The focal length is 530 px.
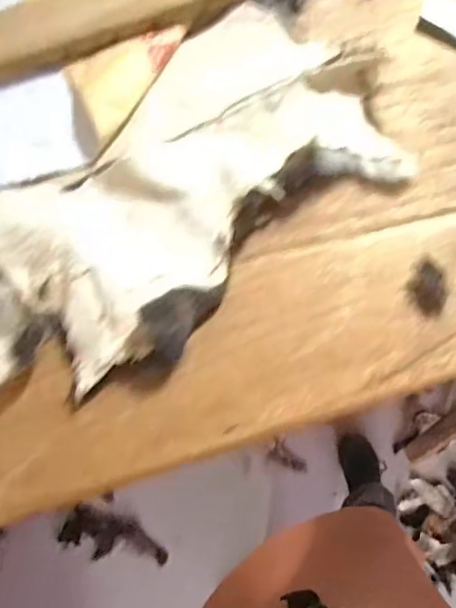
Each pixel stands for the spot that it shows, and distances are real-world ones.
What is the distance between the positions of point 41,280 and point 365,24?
30.4 centimetres

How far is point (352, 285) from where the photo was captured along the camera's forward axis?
354mm

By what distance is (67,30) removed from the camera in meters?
0.40

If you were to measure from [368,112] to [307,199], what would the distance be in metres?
0.08

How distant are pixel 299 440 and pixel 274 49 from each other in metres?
0.91

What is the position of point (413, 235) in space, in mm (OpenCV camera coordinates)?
(131, -47, 360)

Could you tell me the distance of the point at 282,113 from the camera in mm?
383

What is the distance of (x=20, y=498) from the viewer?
1.089ft

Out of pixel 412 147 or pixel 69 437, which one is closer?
pixel 69 437

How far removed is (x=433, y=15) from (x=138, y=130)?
9.62 inches

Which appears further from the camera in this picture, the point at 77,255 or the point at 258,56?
the point at 258,56

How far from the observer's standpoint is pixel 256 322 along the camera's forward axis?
0.35m

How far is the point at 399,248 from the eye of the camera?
35.8 centimetres

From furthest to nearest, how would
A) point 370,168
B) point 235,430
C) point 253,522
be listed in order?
point 253,522
point 370,168
point 235,430

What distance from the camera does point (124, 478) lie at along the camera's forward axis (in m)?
0.33

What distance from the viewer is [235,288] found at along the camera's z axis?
0.36 meters

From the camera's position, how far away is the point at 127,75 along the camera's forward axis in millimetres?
388

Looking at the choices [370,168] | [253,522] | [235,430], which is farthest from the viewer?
[253,522]

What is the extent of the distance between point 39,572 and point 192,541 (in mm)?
312

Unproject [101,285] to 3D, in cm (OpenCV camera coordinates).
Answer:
(-7.6, -1.0, 35.5)

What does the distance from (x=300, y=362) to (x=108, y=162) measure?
0.18m

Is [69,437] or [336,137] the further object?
[336,137]

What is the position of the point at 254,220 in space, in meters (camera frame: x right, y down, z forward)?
(0.021, -0.055, 0.366)
